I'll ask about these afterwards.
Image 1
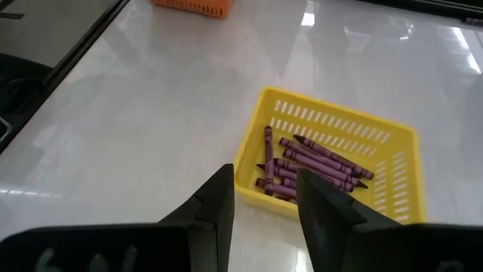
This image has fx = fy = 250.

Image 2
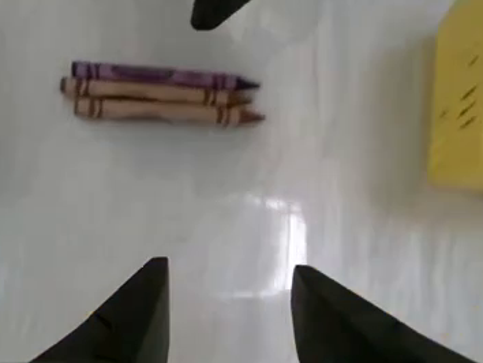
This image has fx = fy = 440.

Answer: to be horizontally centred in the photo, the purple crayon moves right.
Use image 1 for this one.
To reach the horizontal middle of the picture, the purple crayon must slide left.
